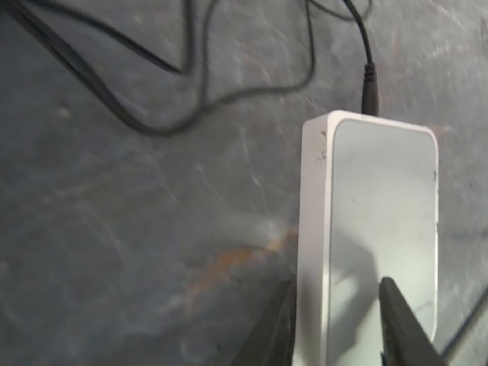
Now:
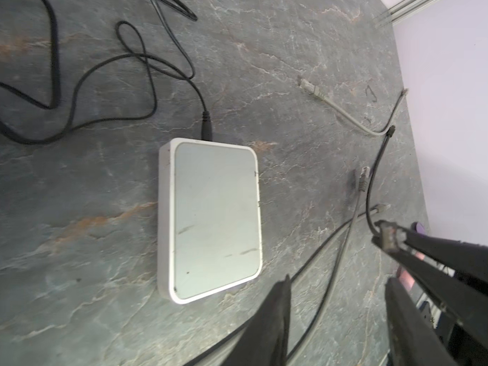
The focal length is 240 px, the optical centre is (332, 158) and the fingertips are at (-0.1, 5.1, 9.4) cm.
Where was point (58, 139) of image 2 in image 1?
[189, 124]
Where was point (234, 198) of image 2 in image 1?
[408, 217]
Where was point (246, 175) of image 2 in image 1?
[424, 177]
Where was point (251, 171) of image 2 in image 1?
[430, 171]
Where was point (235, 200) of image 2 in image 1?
[408, 219]
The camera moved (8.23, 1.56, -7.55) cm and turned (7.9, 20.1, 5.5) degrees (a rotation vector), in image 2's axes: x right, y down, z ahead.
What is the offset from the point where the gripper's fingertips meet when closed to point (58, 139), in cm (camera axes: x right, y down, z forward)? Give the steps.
In image 1: (189, 124)
Lens distortion: small
With the camera's turn undone = (189, 124) rotated by (-7.9, -20.1, -5.5) degrees = (37, 175)
Parallax in y = 175 - 139 = 36 px
Pixels from centre = 175 - 158 = 17 px
Depth = (focal length × move down - pixels from centre × move ahead) / parallax = (240 × 1.56 - 17 × (-7.55)) / 36 = (374.4 - (-128.35)) / 36 = 502.75 / 36 = 14.0 cm
Right of the camera = (x - centre x) × depth / focal length = (58 - 332) × 14.0 / 240 = -16.0 cm
Down from the camera = (y - centre y) × depth / focal length = (139 - 158) × 14.0 / 240 = -1.1 cm
Offset = (right, down, depth) - fingertips = (-16.0, -1.1, 14.0) - (-0.1, 5.1, 9.4) = (-15.9, -6.2, 4.6) cm
Between the fingers? no
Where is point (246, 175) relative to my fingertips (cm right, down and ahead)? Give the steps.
In image 1: (424, 177)
Lens distortion: small
With the camera's turn undone = (424, 177) rotated by (-7.9, -20.1, -5.5) degrees = (339, 204)
Parallax in x = 339 - 246 = 93 px
Pixels from centre = 339 - 332 = 7 px
Depth = (focal length × move right - pixels from centre × move ahead) / parallax = (240 × 8.23 - 7 × (-7.55)) / 93 = (1975.2 - (-52.85)) / 93 = 2028.05 / 93 = 21.8 cm
Right of the camera = (x - centre x) × depth / focal length = (246 - 332) × 21.8 / 240 = -7.8 cm
Down from the camera = (y - centre y) × depth / focal length = (175 - 158) × 21.8 / 240 = 1.5 cm
Offset = (right, down, depth) - fingertips = (-7.8, 1.5, 21.8) - (-0.1, 5.1, 9.4) = (-7.7, -3.6, 12.4) cm
Between the fingers? no
